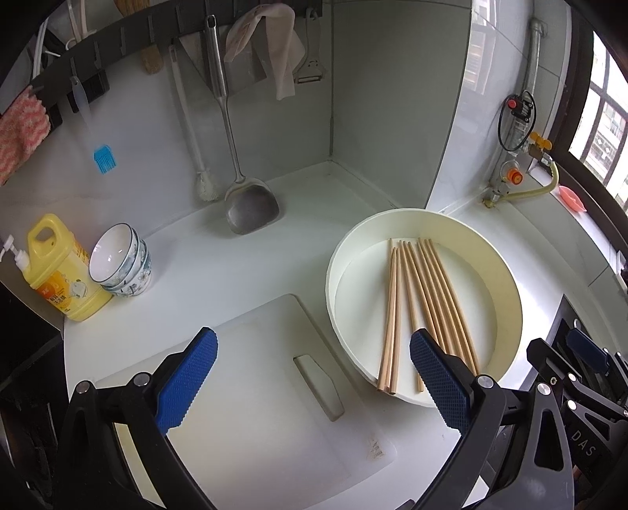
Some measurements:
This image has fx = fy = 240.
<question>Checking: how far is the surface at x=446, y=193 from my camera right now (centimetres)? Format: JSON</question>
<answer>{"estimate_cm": 36.7}</answer>
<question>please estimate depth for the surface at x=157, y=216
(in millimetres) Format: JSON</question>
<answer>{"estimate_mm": 393}</answer>
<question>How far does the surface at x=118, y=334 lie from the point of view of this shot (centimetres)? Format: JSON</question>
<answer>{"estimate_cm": 29.6}</answer>
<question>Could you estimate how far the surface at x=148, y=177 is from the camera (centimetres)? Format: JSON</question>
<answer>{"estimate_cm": 33.7}</answer>
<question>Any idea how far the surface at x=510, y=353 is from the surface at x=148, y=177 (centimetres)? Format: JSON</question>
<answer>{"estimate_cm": 62.2}</answer>
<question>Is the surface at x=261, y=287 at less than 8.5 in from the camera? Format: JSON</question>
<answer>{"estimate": false}</answer>
